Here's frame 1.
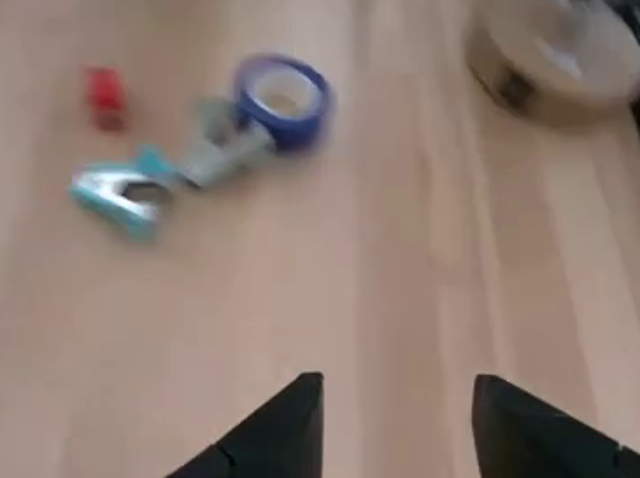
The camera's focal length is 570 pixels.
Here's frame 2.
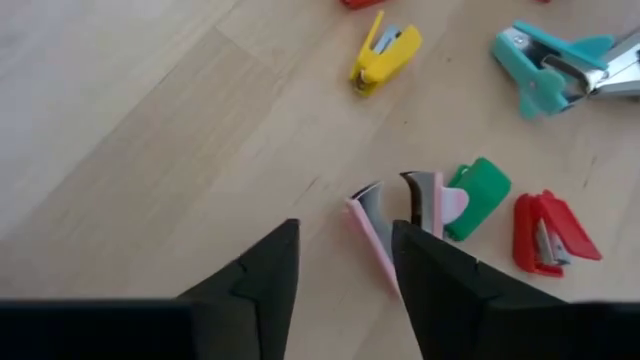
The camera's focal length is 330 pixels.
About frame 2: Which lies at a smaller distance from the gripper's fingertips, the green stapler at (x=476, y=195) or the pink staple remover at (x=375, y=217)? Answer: The pink staple remover.
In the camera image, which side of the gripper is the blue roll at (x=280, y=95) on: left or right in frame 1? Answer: Left.
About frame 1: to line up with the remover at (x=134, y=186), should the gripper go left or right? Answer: Left.
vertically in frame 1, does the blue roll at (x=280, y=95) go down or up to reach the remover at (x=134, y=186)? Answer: Down.
